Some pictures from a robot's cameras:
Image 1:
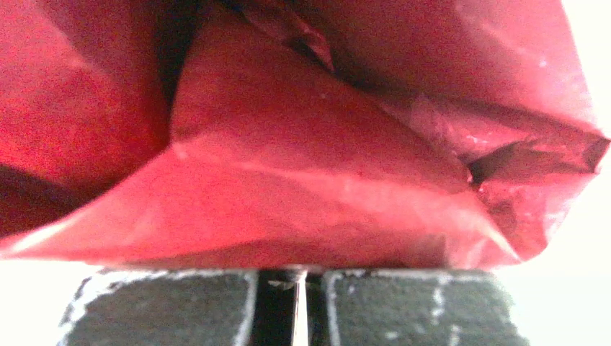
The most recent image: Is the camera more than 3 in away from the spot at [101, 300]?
No.
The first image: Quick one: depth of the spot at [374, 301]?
1.2 in.
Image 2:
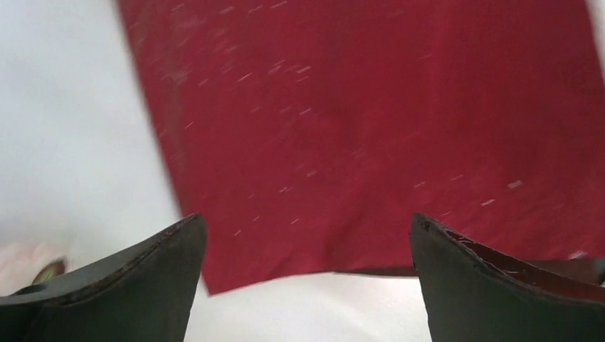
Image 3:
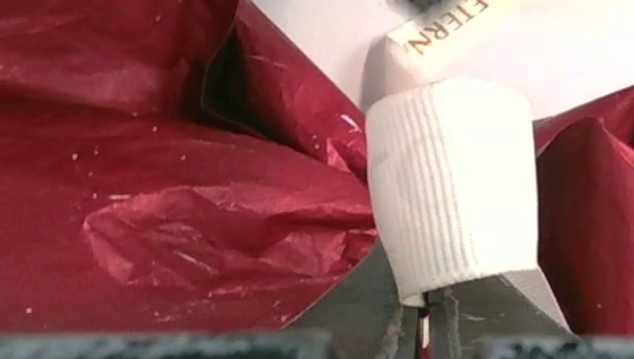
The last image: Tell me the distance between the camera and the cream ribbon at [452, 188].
3.4 in.
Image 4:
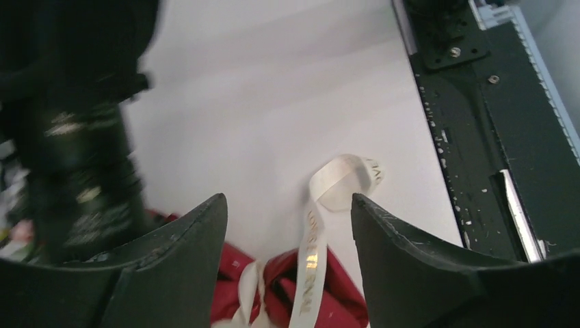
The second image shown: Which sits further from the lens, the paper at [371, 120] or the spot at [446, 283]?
The paper at [371, 120].
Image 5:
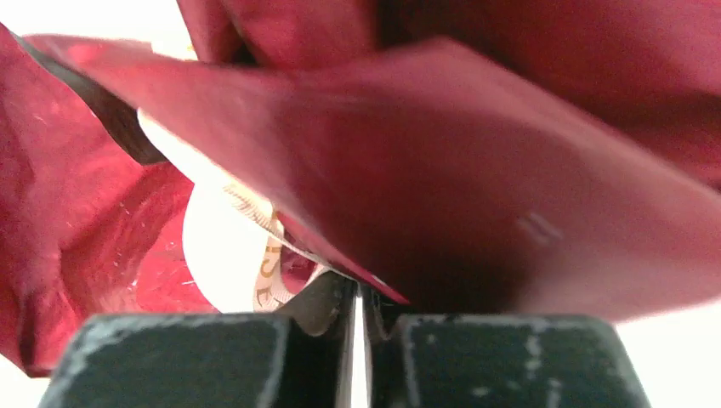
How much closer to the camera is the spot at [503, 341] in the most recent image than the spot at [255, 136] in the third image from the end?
7.8 in.
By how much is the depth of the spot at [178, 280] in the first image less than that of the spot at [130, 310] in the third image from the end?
5.9 in.
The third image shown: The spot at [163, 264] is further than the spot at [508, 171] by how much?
3.8 in.
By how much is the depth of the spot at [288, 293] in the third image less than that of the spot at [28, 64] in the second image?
3.5 in.
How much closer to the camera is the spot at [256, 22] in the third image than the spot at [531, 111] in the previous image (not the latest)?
2.9 in.
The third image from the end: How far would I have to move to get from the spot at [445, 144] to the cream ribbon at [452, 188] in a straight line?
0.2 in.
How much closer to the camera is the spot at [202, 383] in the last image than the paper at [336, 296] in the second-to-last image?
9.9 in.
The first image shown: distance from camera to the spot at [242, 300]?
1.3 in.
